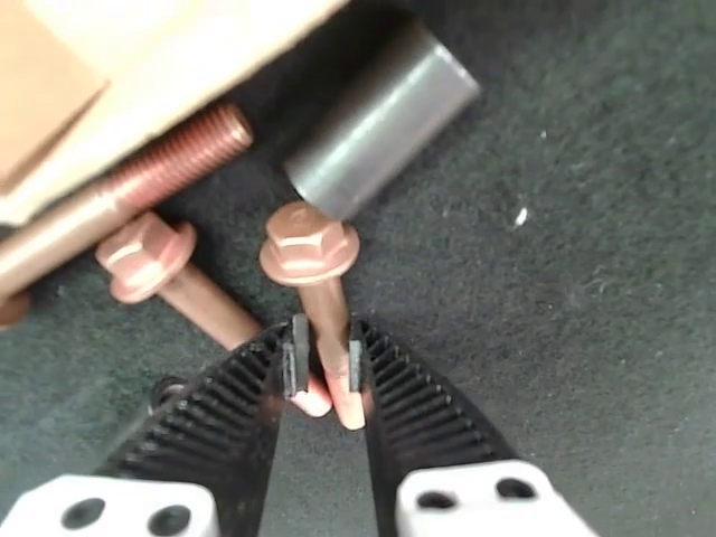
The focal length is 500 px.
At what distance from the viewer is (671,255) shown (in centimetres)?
12.0

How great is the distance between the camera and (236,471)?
83mm

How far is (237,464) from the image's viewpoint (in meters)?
0.08

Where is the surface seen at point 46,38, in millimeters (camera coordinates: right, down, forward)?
(-52, -38, 85)

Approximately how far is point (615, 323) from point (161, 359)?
0.389 ft

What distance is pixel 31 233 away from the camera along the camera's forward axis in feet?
0.33

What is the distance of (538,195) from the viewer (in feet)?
0.35

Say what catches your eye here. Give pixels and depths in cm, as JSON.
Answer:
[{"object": "copper bolt", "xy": [313, 252], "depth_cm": 9.9}, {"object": "grey sleeve", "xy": [380, 123], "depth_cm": 8.8}]

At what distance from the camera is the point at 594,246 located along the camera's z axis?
116 millimetres

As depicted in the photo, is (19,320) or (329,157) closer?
(329,157)

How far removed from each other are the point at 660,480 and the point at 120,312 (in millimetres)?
190

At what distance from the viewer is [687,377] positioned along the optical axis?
0.15 m

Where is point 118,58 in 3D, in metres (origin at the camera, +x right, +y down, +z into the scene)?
(-0.042, -0.037, 0.089)

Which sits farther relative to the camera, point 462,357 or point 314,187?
point 462,357

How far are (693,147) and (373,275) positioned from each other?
7.1 cm

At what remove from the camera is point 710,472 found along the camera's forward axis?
18.3 centimetres

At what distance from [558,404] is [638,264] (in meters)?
0.05

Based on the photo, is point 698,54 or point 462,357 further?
point 462,357
